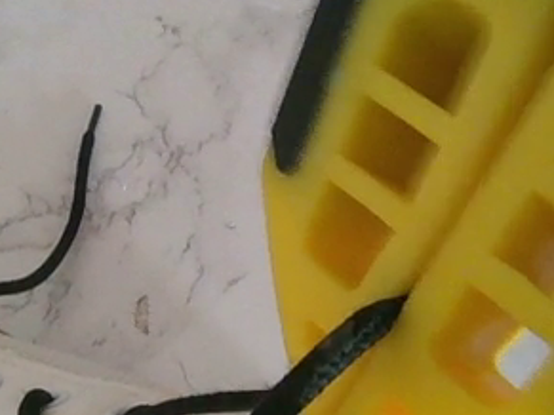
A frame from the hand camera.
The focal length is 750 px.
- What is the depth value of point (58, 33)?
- 31.8 centimetres.
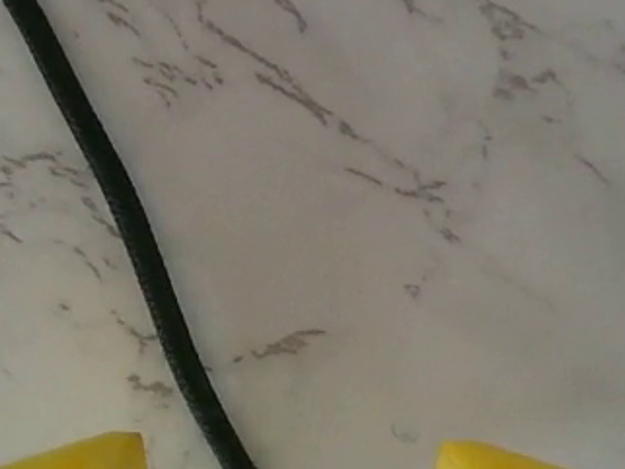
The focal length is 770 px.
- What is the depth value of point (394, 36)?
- 10.9 centimetres.
